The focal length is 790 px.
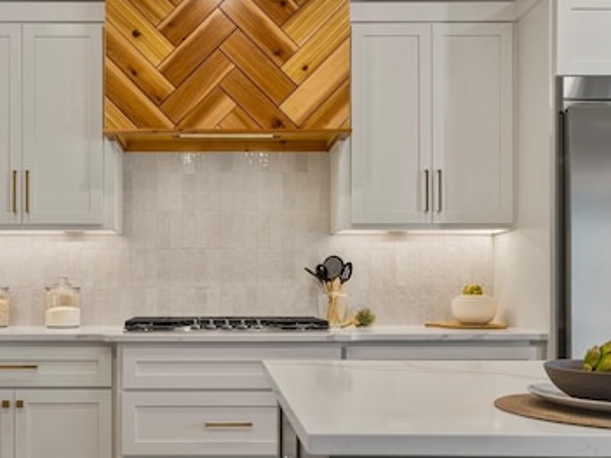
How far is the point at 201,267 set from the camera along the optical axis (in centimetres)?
389

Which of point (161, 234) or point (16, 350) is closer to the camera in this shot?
point (16, 350)

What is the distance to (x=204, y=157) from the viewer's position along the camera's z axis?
12.9ft

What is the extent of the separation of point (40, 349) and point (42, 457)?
45 centimetres

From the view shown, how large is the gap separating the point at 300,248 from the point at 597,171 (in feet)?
4.54

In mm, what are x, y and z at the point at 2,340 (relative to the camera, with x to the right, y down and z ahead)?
(-1261, 462, 3182)

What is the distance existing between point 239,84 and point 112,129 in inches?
22.9

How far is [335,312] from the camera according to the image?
3.80 metres

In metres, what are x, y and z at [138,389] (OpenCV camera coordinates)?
(-0.69, 0.66, 3.19)

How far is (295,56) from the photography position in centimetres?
350

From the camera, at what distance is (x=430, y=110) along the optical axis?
3.67 meters

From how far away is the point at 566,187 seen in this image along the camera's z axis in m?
3.29

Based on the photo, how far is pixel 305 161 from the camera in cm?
397

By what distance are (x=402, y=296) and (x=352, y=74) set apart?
43.9 inches

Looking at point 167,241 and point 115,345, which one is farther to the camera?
point 167,241

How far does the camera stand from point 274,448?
323cm

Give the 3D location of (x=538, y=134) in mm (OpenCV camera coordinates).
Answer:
(961, -385, 3442)

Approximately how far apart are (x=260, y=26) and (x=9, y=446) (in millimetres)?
2079

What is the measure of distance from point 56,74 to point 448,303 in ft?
7.05

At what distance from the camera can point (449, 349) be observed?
338 centimetres
